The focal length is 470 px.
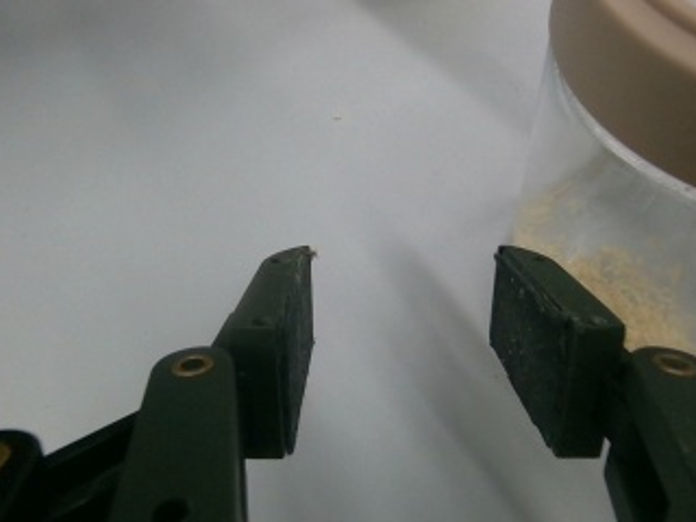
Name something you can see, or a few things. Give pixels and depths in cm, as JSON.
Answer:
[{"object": "jar", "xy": [684, 218], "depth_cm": 14.3}]

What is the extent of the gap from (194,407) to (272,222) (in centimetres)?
12.1

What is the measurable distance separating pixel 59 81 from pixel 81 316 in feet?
0.484

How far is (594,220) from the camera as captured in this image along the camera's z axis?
0.489 feet

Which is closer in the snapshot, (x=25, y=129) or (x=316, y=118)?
(x=316, y=118)

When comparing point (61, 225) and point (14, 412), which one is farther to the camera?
point (61, 225)

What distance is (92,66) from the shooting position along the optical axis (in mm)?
253

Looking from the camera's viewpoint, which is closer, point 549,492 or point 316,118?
point 549,492

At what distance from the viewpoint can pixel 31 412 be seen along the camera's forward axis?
160 millimetres

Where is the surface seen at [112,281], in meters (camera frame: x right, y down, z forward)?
(-0.088, 0.008, 0.180)

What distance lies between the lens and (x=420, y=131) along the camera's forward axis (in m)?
0.183

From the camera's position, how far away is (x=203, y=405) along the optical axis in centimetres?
6.1

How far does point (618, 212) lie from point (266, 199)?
12.4cm

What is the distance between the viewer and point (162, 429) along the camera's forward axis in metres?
0.057

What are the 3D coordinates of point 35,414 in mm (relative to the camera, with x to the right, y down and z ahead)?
(-104, 51, 160)

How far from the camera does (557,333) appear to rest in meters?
0.072

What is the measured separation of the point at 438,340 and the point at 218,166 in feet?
0.382

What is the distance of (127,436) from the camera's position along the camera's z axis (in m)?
0.066
